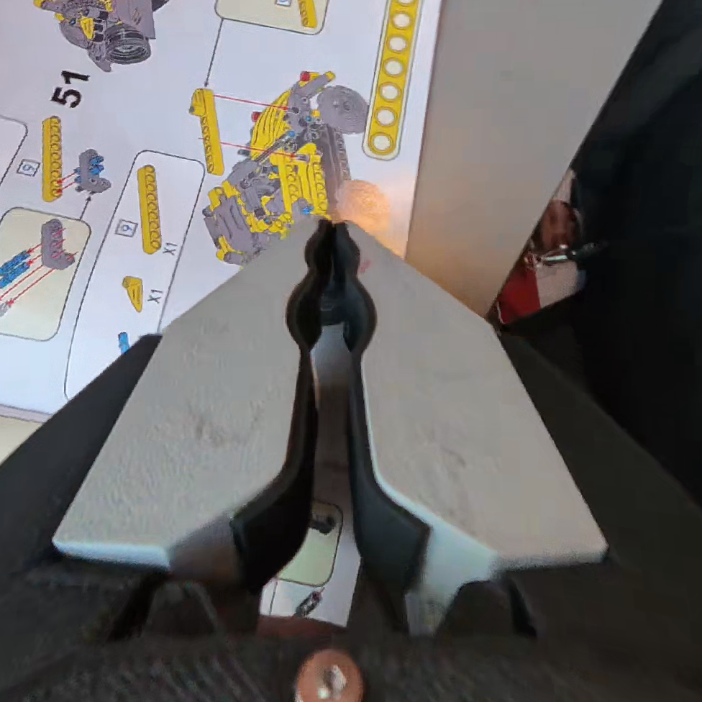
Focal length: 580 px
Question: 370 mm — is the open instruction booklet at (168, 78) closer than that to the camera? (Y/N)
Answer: Y

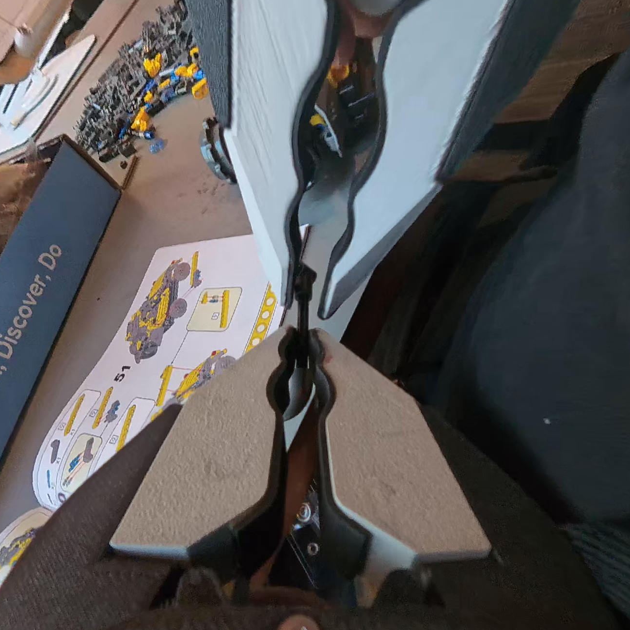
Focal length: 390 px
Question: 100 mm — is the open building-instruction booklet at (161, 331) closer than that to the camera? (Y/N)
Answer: N

